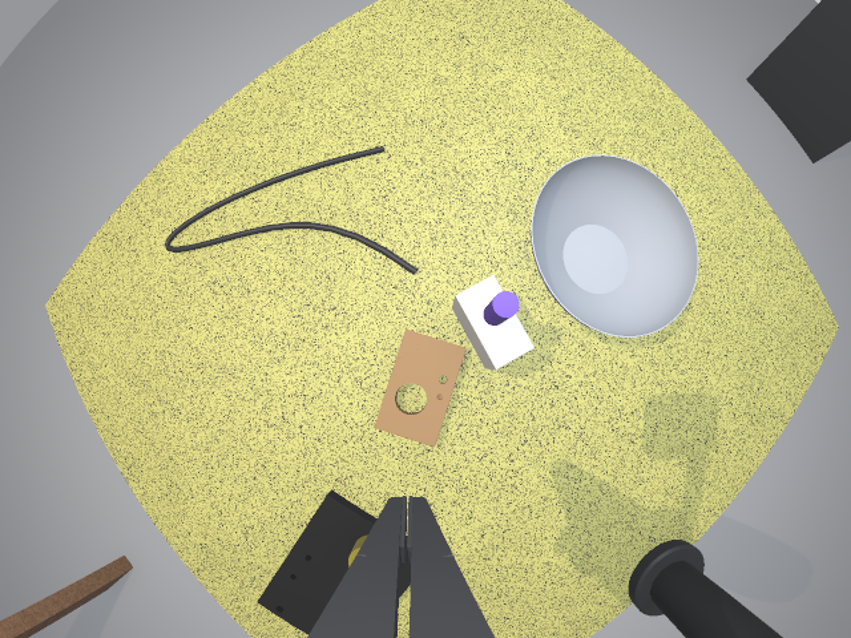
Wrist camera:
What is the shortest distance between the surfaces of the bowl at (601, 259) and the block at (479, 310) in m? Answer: 0.033
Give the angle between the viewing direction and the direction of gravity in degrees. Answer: 7
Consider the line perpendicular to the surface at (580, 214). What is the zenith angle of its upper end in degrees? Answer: 41
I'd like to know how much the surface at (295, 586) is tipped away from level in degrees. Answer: 1
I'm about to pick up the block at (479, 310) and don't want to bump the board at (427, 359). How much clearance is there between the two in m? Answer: 0.007
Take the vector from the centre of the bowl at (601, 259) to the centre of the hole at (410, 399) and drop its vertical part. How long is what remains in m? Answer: 0.215
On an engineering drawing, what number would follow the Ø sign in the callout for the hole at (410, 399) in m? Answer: 0.027
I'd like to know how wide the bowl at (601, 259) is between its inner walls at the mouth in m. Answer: 0.156
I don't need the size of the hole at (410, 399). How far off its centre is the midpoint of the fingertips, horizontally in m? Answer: 0.022
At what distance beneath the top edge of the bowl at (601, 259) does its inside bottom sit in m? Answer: 0.059
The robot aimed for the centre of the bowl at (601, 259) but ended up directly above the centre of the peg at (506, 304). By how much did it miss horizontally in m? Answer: 0.126
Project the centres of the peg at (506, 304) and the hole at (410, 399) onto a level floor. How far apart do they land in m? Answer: 0.091
